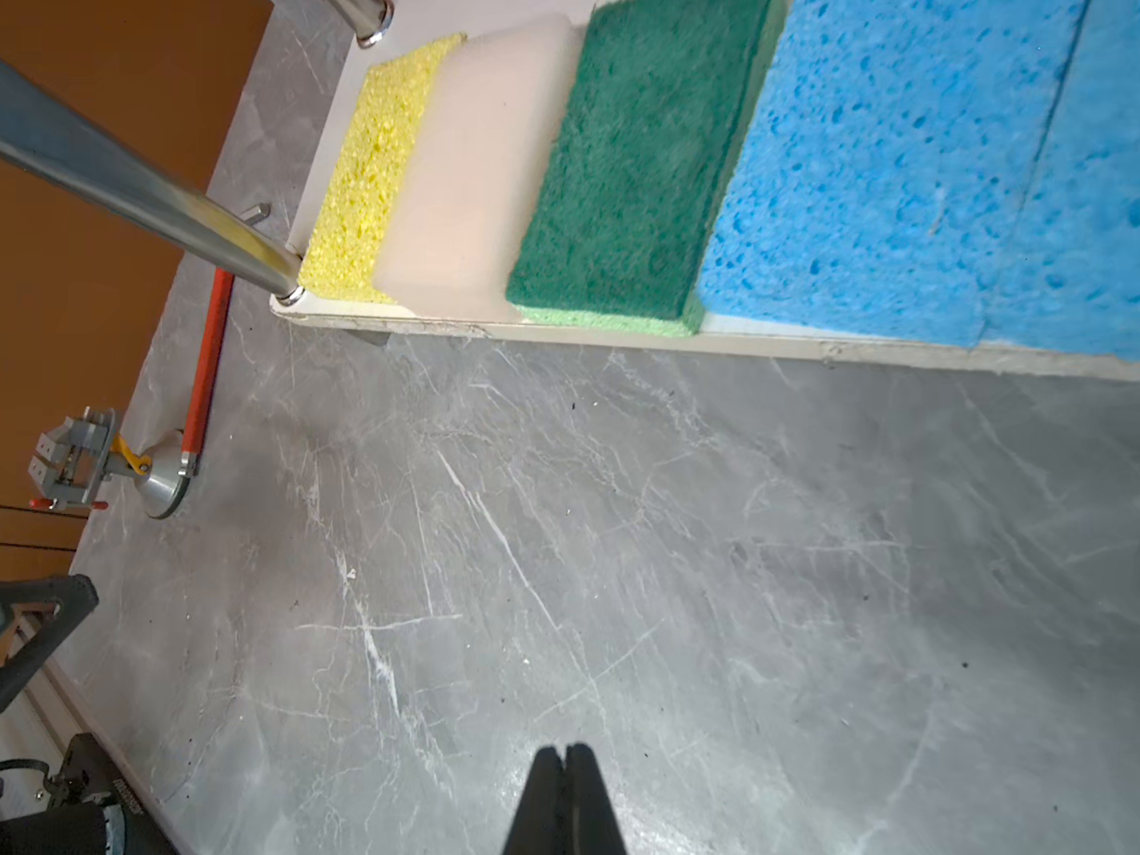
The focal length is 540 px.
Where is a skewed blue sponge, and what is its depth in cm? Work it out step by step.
Location: (903, 108)
Edge pixels: (756, 111), (1022, 196)
Apparent size = sqrt((1022 - 756)^2 + (196 - 111)^2) = 279 px
Real size: about 8.1 cm
Distance from the camera = focal length * real size / apparent size = 540 * 8.1 / 279 = 15.7 cm
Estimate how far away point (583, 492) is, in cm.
26.8
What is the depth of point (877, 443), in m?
0.208
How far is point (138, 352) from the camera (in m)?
0.589
